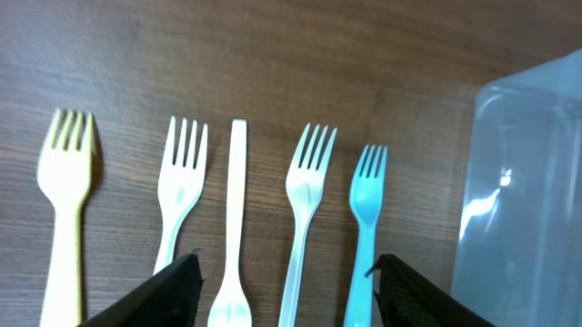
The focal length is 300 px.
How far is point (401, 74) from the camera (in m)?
0.223
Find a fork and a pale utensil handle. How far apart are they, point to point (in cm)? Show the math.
Fork: pixel (180, 182), depth: about 18.5 cm
Pale utensil handle: pixel (61, 304), depth: about 17.1 cm
Gap in the image plane: about 9.7 cm
Depth gap = 18.5 - 17.1 = 1.4 cm
Distance = sqrt(gap in the image plane^2 + depth gap^2) = sqrt(9.7^2 + 1.4^2) = 9.8 cm
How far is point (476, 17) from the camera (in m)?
0.237
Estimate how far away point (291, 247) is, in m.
0.206
